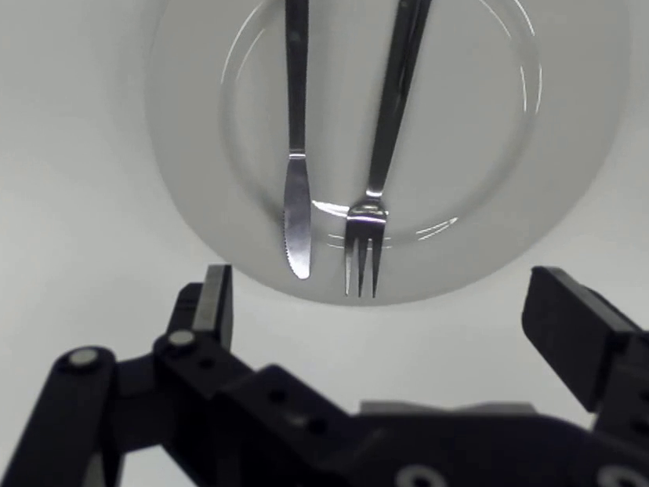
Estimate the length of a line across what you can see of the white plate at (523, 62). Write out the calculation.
Real size ≈ 25.7 cm
Edges: (148, 123), (619, 117)
Size in pixels = sqrt((619 - 148)^2 + (123 - 117)^2) = 471 px
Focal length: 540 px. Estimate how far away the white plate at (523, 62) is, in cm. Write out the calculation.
Distance from the camera = focal length * real size / size in pixels = 540 * 25.7 / 471 = 29.5 cm
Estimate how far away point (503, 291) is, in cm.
38.3
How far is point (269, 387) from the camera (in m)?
0.09
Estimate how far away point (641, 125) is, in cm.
31.9
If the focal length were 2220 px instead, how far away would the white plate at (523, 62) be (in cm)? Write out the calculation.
Distance from the camera = focal length * real size / size in pixels = 2220 * 25.7 / 471 = 121.1 cm
